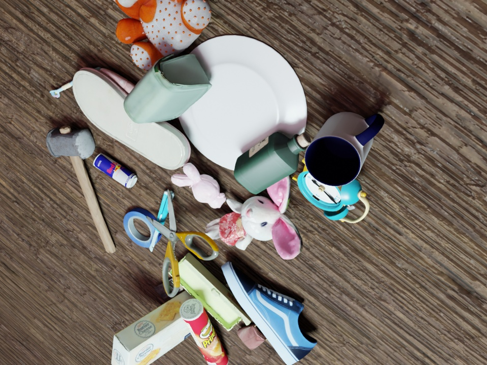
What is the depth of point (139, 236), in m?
1.028
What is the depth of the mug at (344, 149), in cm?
67.6
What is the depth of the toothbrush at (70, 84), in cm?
92.5
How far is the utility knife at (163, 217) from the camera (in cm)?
98.4
